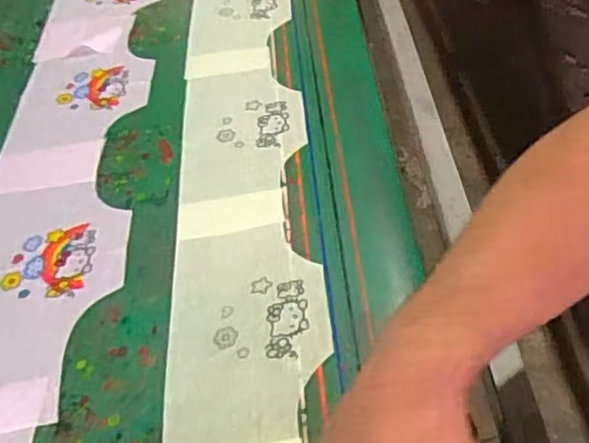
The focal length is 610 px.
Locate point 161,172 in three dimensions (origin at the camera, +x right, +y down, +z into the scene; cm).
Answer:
(-13.7, -5.6, 69.0)

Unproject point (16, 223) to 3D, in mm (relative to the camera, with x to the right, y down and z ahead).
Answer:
(-272, -4, 685)

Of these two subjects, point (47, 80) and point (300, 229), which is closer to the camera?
point (300, 229)

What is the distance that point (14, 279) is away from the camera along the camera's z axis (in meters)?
0.640

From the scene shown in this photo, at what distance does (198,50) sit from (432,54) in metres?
1.462

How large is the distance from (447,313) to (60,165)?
52.6 cm

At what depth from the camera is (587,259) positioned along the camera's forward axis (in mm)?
346

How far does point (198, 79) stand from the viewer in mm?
768

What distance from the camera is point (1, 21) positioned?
89.8 cm

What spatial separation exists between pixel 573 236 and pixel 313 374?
26.9 cm

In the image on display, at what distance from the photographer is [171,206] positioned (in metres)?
0.664

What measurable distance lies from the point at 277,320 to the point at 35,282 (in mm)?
233

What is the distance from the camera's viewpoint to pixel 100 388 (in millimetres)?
564

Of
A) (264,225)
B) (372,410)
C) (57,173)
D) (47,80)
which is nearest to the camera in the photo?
(372,410)

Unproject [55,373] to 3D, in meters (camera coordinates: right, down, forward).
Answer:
(-0.190, 0.121, 0.577)

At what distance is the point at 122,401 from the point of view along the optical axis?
0.554m

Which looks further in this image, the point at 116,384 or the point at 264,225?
the point at 264,225

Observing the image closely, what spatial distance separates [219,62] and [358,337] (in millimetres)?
412

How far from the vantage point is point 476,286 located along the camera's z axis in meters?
0.326

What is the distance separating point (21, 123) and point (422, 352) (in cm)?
59.8

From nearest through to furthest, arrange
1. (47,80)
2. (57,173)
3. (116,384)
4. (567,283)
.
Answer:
(567,283) → (116,384) → (57,173) → (47,80)

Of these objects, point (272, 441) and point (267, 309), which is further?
point (267, 309)

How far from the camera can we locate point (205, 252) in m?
0.623
